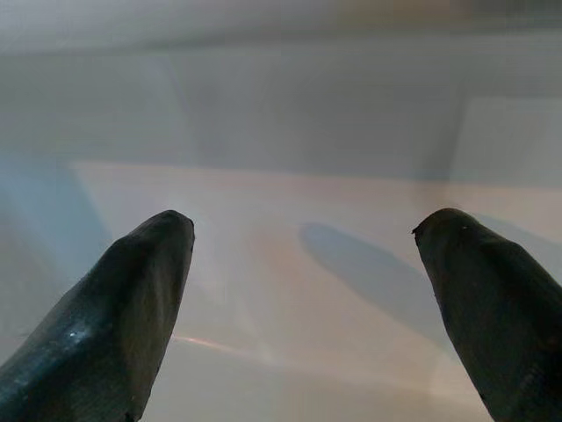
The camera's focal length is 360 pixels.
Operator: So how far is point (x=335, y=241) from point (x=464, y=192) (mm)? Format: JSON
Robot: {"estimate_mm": 46}
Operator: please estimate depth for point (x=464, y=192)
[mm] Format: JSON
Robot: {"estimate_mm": 108}
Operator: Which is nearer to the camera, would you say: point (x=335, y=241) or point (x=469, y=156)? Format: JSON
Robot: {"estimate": "point (x=469, y=156)"}
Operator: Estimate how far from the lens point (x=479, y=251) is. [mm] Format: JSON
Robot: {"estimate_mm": 75}
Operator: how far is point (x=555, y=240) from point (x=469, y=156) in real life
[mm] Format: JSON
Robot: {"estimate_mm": 37}
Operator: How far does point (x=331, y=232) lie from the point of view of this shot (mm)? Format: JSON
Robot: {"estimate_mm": 130}
